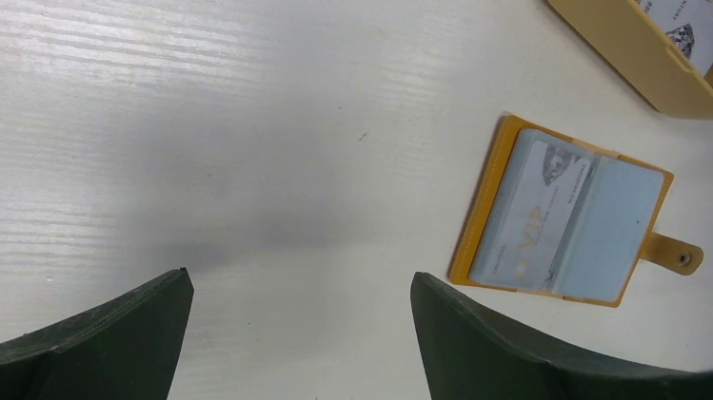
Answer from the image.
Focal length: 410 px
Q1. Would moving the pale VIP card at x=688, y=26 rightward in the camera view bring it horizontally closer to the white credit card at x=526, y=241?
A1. No.

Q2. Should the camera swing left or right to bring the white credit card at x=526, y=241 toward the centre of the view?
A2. Right.

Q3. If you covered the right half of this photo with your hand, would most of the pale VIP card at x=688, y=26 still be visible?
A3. No.

